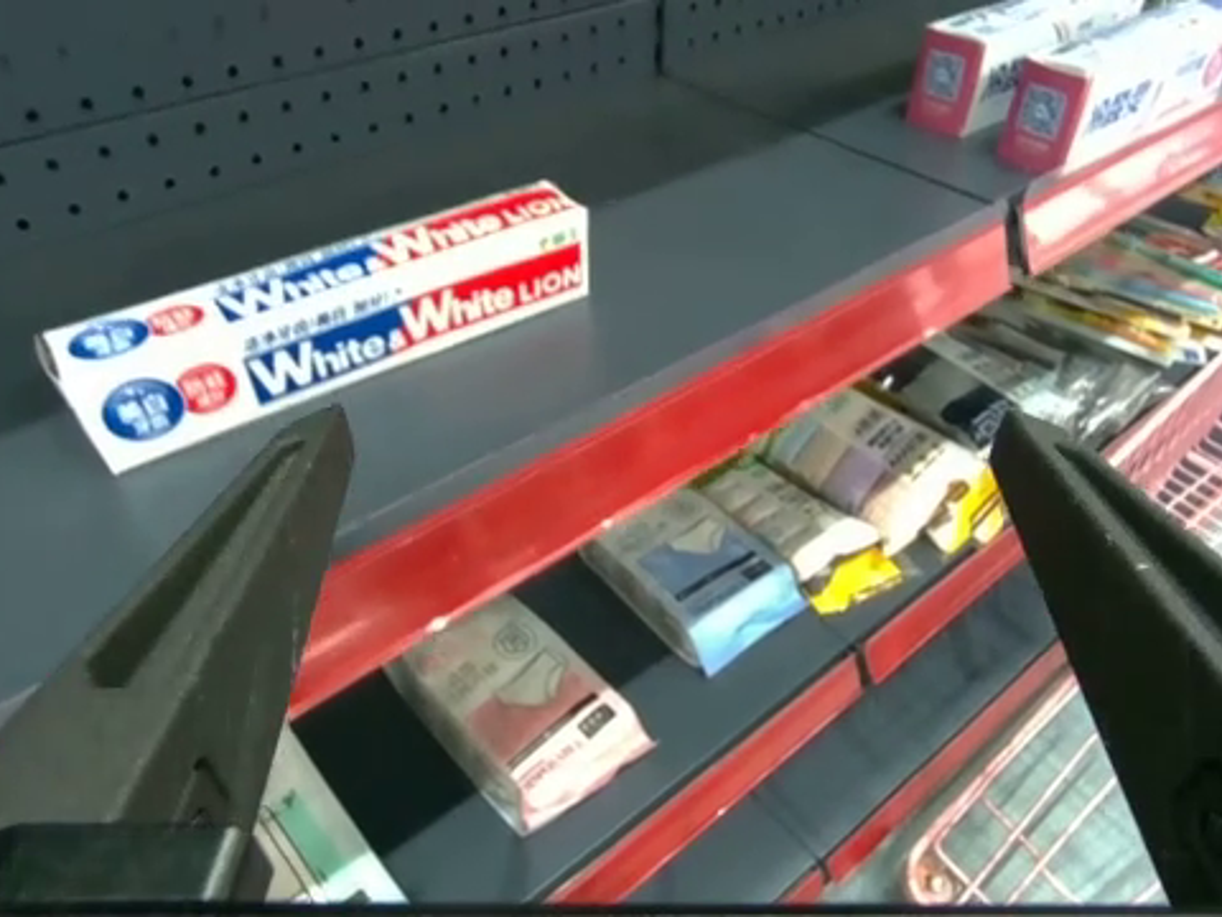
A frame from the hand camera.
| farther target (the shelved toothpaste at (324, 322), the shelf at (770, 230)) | the shelf |
